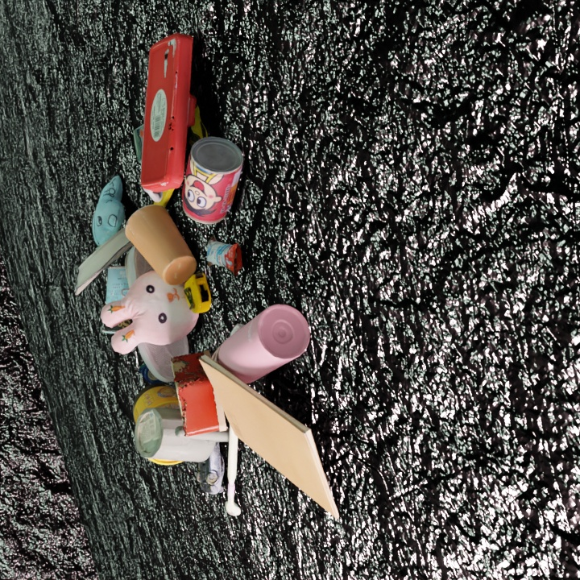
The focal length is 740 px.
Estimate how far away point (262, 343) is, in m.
0.887
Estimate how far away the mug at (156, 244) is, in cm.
115.8
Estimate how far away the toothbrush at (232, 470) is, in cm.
114.1
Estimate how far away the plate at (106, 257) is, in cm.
132.3
